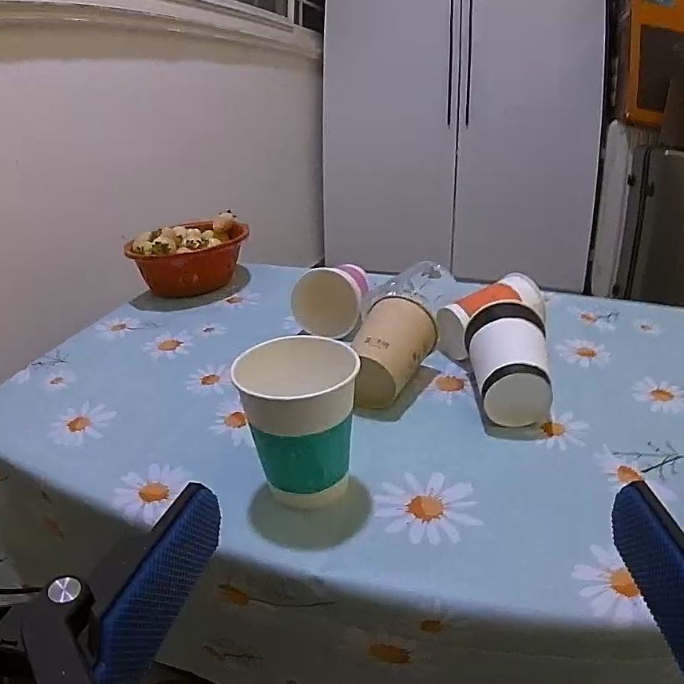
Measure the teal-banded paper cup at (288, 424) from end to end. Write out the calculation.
Actual size ≈ 10.4 cm
Edges: (281, 501), (298, 336)
Size in pixels = √((298 − 281)² + (501 − 336)²) = 166 px
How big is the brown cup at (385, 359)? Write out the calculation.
Actual size ≈ 10.4 cm
Edges: (362, 406), (415, 300)
Size in pixels = √((415 − 362)² + (406 − 300)²) = 119 px
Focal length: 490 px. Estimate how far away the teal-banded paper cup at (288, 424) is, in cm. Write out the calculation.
Distance from the camera = focal length × actual size / size in pixels = 490 × 10.4 / 166 = 30.7 cm
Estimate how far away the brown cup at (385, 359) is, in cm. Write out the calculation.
Distance from the camera = focal length × actual size / size in pixels = 490 × 10.4 / 119 = 42.8 cm
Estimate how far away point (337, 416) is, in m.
0.264
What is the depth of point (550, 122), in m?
1.506
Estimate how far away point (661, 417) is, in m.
0.385
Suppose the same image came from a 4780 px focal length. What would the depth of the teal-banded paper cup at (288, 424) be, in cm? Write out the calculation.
Distance from the camera = focal length × actual size / size in pixels = 4780 × 10.4 / 166 = 299.5 cm
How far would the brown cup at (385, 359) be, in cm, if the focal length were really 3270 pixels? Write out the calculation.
Distance from the camera = focal length × actual size / size in pixels = 3270 × 10.4 / 119 = 285.8 cm
